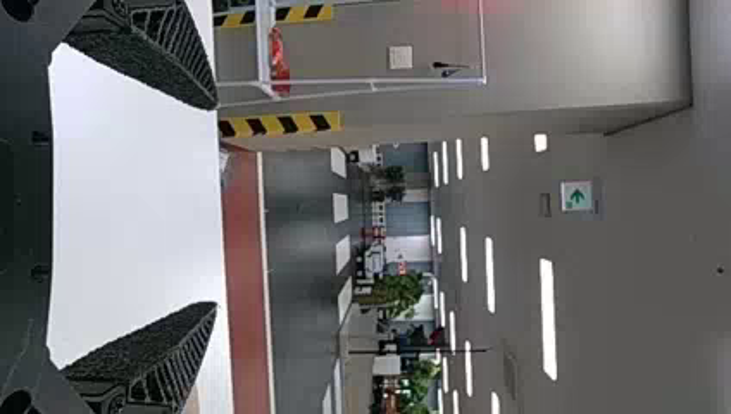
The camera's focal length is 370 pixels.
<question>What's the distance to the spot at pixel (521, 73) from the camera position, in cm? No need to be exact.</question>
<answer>203 cm</answer>
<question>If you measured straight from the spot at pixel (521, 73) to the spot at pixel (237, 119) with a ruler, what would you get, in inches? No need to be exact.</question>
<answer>64 in</answer>
